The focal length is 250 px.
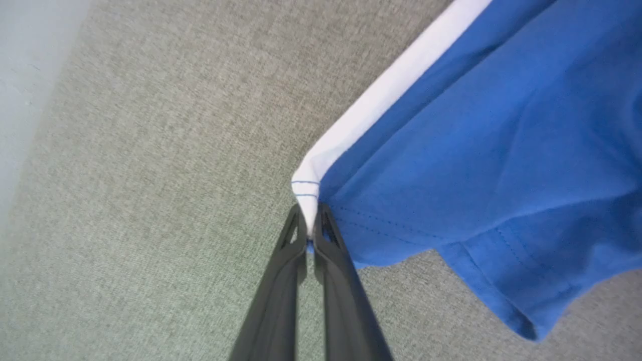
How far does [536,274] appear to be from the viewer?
0.096m

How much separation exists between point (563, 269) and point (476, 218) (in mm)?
41

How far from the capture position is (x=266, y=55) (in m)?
0.126

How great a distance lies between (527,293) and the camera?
96 mm

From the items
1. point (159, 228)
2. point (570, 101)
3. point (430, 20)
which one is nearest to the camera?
point (570, 101)

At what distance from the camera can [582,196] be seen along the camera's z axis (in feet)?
0.289

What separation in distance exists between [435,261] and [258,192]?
0.297 feet

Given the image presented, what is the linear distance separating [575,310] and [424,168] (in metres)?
0.102

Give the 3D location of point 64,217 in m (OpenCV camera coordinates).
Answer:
(-0.157, 0.026, 0.145)

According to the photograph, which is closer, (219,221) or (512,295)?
(512,295)

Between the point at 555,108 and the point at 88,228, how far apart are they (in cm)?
24.1

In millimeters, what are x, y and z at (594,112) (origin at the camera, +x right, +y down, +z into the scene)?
(103, -24, 87)

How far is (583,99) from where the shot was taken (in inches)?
3.46

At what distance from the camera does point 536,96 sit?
0.091 metres

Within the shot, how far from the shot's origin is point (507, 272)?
99 mm

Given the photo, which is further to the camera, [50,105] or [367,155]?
[50,105]

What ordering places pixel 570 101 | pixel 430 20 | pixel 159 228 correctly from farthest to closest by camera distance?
pixel 159 228, pixel 430 20, pixel 570 101

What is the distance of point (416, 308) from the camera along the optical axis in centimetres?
11.4

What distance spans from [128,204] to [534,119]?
0.657ft

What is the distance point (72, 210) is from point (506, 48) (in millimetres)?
237

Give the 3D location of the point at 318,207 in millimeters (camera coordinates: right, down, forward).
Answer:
(-1, 13, 98)

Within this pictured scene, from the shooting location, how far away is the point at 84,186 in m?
0.142

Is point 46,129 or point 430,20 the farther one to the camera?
point 46,129
